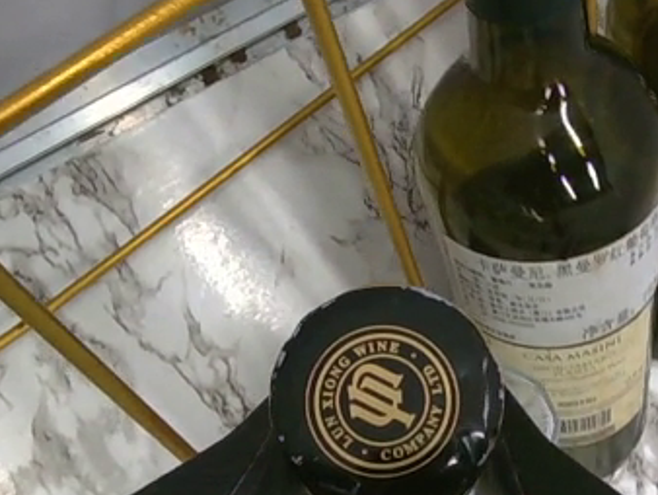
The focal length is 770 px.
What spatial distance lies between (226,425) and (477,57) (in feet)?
0.720

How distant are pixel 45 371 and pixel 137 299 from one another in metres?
0.048

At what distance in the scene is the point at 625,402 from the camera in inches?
10.82

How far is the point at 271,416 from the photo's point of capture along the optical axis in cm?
11.8

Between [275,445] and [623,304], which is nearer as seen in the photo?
[275,445]

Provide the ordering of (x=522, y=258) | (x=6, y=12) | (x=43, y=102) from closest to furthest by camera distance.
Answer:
(x=43, y=102) < (x=522, y=258) < (x=6, y=12)

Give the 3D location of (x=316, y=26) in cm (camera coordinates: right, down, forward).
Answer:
(-0.2, -4.8, 17.0)

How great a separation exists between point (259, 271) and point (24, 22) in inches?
5.33

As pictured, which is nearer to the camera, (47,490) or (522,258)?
(522,258)

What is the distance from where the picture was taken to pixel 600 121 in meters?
0.188

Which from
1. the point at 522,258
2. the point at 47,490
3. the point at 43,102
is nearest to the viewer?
the point at 43,102

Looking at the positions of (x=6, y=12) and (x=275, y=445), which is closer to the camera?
(x=275, y=445)

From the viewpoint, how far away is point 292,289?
36.0 centimetres

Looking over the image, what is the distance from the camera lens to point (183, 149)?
357 mm

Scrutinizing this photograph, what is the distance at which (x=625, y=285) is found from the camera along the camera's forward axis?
216mm

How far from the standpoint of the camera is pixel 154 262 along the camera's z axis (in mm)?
350

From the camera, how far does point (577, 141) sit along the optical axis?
0.619 ft

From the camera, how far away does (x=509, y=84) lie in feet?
0.616

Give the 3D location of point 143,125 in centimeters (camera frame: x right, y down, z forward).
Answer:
(-8.1, -5.4, 35.6)

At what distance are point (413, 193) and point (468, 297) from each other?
0.146 metres

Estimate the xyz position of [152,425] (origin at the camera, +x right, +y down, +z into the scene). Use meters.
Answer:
(-0.045, 0.046, 0.201)

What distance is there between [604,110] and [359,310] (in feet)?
0.363
